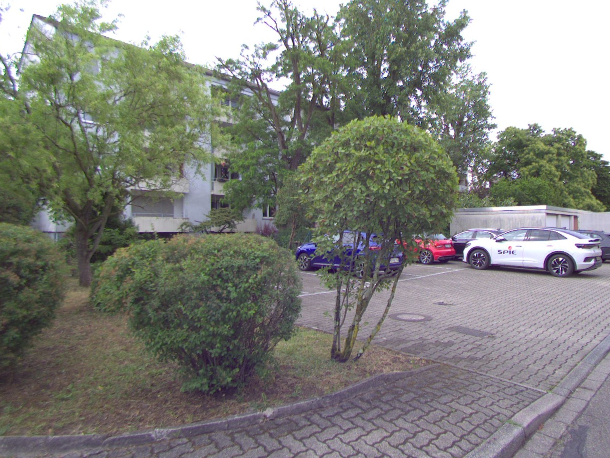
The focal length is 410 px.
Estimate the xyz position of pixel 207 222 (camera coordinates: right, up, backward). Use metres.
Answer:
(-6.58, 0.42, -28.49)

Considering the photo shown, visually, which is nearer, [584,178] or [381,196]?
[381,196]

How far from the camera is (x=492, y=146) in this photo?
53.4 metres

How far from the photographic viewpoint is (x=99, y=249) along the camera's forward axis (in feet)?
36.3

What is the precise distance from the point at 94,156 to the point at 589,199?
46.5m

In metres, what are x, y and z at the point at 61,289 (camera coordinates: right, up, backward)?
(-2.37, -0.57, -4.19)

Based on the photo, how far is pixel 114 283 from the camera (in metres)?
3.22

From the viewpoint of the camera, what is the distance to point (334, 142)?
4.10 meters

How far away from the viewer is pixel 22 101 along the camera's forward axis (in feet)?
22.5

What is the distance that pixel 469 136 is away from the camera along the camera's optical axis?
4286 centimetres

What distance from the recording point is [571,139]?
45.0 metres

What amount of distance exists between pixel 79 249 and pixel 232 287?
3.39 meters

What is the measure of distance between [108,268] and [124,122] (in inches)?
216

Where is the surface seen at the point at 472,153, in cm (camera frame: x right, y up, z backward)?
(1883, 819, -4486)

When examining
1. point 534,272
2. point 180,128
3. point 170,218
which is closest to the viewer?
point 180,128

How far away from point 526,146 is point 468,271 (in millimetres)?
38287

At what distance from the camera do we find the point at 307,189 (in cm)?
478

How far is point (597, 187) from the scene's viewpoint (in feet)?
168

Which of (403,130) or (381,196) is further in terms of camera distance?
(403,130)

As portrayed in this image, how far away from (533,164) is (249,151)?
33.8m

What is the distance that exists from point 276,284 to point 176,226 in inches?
812

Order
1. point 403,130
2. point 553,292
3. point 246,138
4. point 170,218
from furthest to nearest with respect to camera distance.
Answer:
point 170,218, point 246,138, point 553,292, point 403,130

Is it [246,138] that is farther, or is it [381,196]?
[246,138]
